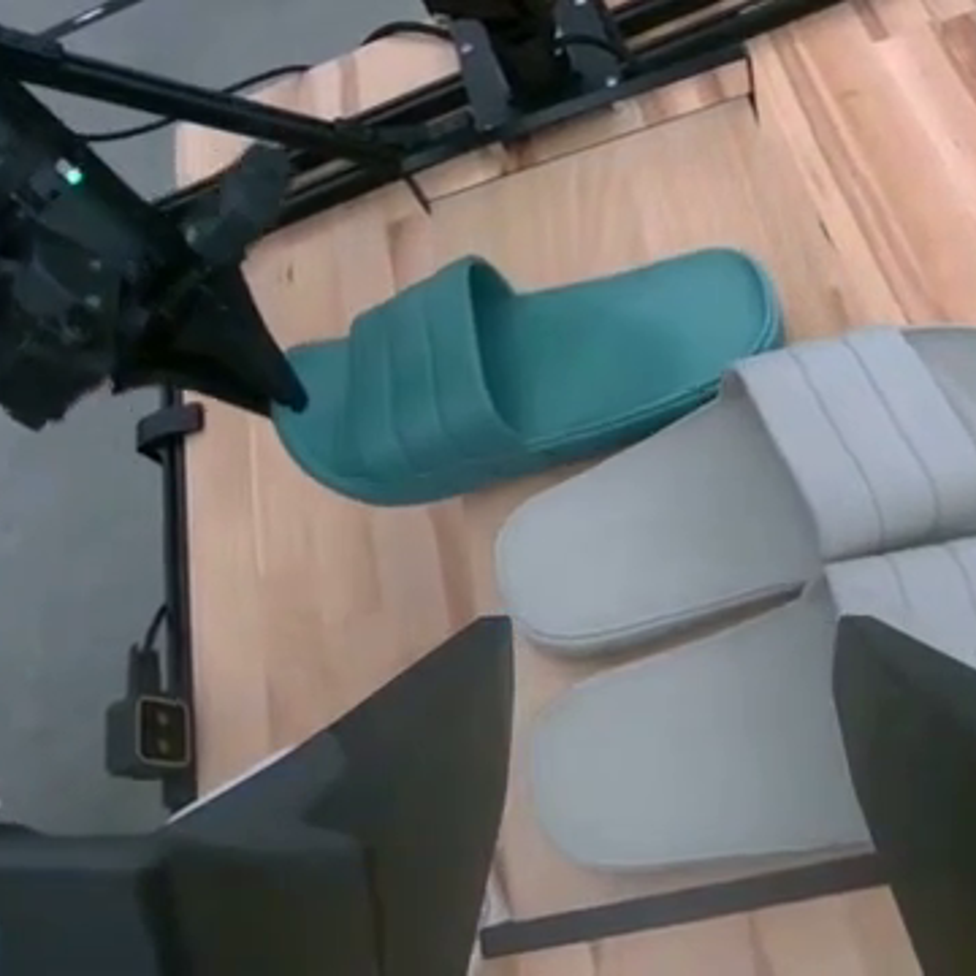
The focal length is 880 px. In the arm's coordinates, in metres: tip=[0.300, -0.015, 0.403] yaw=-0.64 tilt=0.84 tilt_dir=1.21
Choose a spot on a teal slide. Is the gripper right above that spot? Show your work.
Teal slide: pixel (492, 380)
Going straight down, the gripper lands at: (828, 817)
Gap right in the image ≈ -0.139 m
Gap up in the image ≈ 0.203 m
Image right, in the arm's axes = (cos(yaw), sin(yaw)) = (cos(-0.64), sin(-0.64)) = (0.802, -0.597)
Image up, in the arm's axes = (-sin(yaw), cos(yaw)) = (0.597, 0.802)
Move = gap right × image right + gap up × image up = -0.139 × (0.802, -0.597) + 0.203 × (0.597, 0.802) = (0.010, 0.246) m
Target = tip + move = (0.300, -0.015) + (0.010, 0.246) = (0.310, 0.231) m
Distance to move = √(0.010² + 0.246²) = 0.246 m
Lined up (within 0.02 m)? 0.246 ≥ 0.02, so no
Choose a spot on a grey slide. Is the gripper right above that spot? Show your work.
Grey slide: pixel (885, 437)
Going straight down, the gripper lands at: (828, 817)
Gap right in the image ≈ 0.037 m
Gap up in the image ≈ 0.133 m
Image right, in the arm's axes = (cos(yaw), sin(yaw)) = (cos(-0.64), sin(-0.64)) = (0.802, -0.597)
Image up, in the arm's axes = (-sin(yaw), cos(yaw)) = (0.597, 0.802)
Move = gap right × image right + gap up × image up = 0.037 × (0.802, -0.597) + 0.133 × (0.597, 0.802) = (0.109, 0.085) m
Target = tip + move = (0.300, -0.015) + (0.109, 0.085) = (0.409, 0.070) m
Distance to move = √(0.109² + 0.085²) = 0.138 m
Lined up (within 0.02 m)? 0.138 ≥ 0.02, so no
